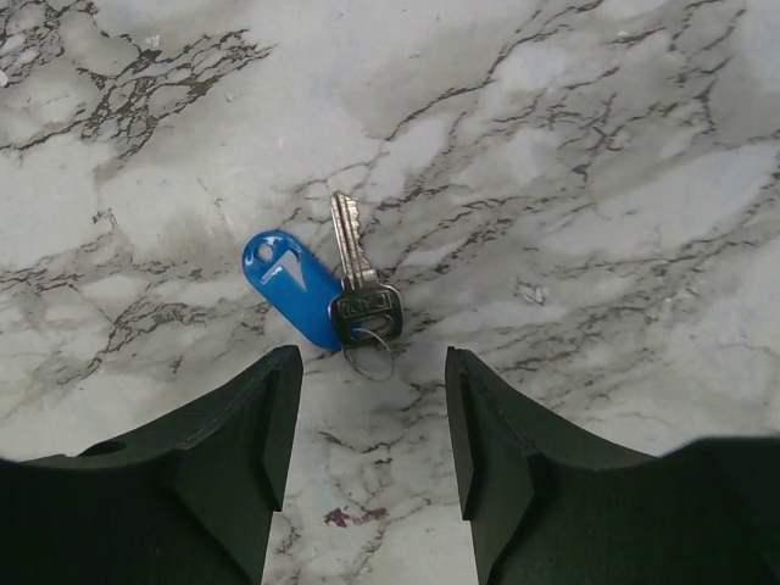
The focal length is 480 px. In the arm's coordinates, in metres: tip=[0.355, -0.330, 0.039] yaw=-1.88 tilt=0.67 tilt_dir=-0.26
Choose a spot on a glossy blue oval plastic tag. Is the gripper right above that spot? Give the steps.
Glossy blue oval plastic tag: at (285, 273)
Where the gripper would land: (376, 343)
Error right in the picture ≈ -0.030 m
Error up in the picture ≈ 0.024 m
Picture right, in the arm's axes = (cos(yaw), sin(yaw)) = (cos(-1.88), sin(-1.88)) = (-0.304, -0.953)
Picture up, in the arm's axes = (-sin(yaw), cos(yaw)) = (0.953, -0.304)
Move = error right · picture right + error up · picture up = -0.030 · (-0.304, -0.953) + 0.024 · (0.953, -0.304) = (0.032, 0.021) m
Goal = tip + move = (0.355, -0.330) + (0.032, 0.021) = (0.387, -0.309) m
Length of the move = √(0.032² + 0.021²) = 0.038 m
Lined up (within 0.02 m)? 0.038 ≥ 0.02, so no
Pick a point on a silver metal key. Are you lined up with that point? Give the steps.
Silver metal key: at (369, 304)
Where the gripper would land: (376, 343)
Error right in the picture ≈ -0.001 m
Error up in the picture ≈ 0.014 m
Picture right, in the arm's axes = (cos(yaw), sin(yaw)) = (cos(-1.88), sin(-1.88)) = (-0.304, -0.953)
Picture up, in the arm's axes = (-sin(yaw), cos(yaw)) = (0.953, -0.304)
Move = error right · picture right + error up · picture up = -0.001 · (-0.304, -0.953) + 0.014 · (0.953, -0.304) = (0.014, -0.003) m
Goal = tip + move = (0.355, -0.330) + (0.014, -0.003) = (0.369, -0.333) m
Length of the move = √(0.014² + (-0.003)²) = 0.014 m
Lined up (within 0.02 m)? 0.014 < 0.02, so yes
